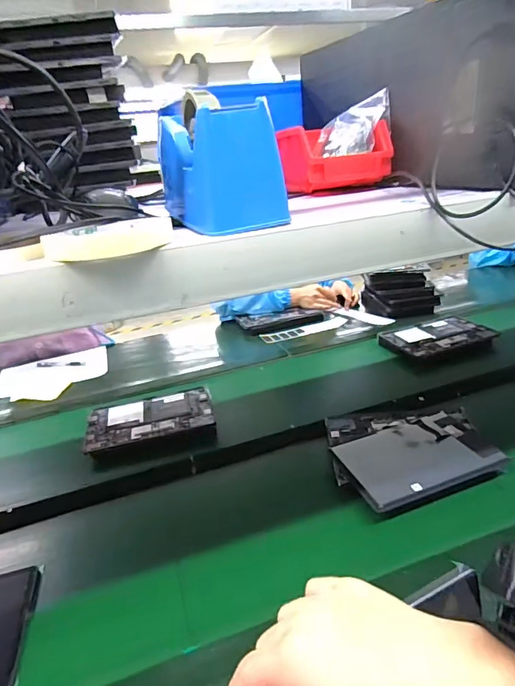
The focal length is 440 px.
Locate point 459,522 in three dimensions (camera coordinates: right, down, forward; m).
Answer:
(0.298, 0.265, 0.656)

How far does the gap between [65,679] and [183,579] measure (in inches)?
6.32

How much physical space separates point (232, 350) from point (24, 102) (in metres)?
0.922

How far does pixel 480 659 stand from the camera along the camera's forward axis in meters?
0.224

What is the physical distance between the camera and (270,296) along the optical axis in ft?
4.646

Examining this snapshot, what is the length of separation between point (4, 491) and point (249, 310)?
845 mm

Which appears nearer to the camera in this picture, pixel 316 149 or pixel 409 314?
pixel 316 149

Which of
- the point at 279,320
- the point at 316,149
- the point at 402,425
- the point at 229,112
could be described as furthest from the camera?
the point at 279,320

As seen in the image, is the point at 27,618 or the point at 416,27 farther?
the point at 27,618

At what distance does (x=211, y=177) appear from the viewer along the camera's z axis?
1.100 feet

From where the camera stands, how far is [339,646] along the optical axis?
24.1cm

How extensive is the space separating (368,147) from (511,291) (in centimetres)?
155.5

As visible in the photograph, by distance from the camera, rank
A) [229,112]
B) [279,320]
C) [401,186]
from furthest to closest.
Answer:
[279,320] → [401,186] → [229,112]

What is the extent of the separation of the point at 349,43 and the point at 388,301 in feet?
2.852

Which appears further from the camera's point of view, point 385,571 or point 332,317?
point 332,317

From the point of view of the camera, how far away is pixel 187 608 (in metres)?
0.556

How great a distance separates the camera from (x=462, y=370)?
1.242 m

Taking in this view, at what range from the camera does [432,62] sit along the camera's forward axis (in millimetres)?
456

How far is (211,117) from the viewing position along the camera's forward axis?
0.322 m

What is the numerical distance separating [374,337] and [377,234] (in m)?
0.859

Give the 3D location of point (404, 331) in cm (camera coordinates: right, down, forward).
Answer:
(39.3, -3.2, 118.8)

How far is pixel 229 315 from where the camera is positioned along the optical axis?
146.1 cm

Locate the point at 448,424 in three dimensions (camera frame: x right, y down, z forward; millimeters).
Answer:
(341, 146, 791)
